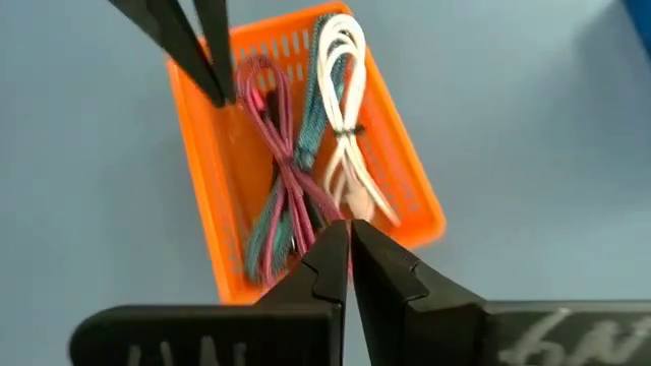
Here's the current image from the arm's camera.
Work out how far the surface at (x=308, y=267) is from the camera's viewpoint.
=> 7.2 cm.
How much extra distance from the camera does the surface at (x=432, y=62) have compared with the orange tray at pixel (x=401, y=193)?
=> 6.7 cm.
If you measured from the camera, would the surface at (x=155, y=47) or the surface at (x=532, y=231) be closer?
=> The surface at (x=532, y=231).
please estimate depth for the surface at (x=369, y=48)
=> 25.1 cm.
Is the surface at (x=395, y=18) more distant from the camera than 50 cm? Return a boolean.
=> False
